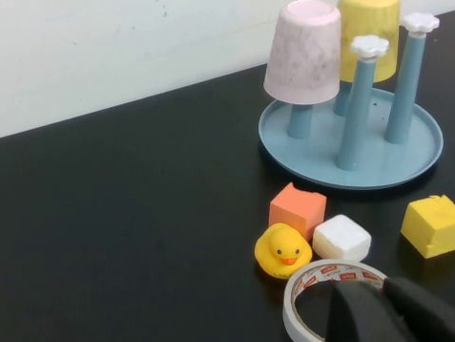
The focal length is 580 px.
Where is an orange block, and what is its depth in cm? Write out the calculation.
Location: (297, 208)
Endpoints: (272, 201), (323, 220)
Apparent size = √((323 - 272)² + (220 - 201)²) = 54 px
Physical size ≈ 4.9 cm
Distance from the camera = focal length · physical size / apparent size = 580 · 4.9 / 54 = 52.6 cm
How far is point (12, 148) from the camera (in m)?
0.671
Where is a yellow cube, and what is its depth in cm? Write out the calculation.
Location: (430, 218)
Endpoints: (429, 198), (429, 257)
Apparent size = 257 - 198 = 59 px
Physical size ≈ 5.2 cm
Distance from the camera = focal length · physical size / apparent size = 580 · 5.2 / 59 = 51.1 cm
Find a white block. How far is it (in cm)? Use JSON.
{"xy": [339, 239], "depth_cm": 49.9}
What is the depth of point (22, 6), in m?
0.629
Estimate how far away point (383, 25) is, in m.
0.595
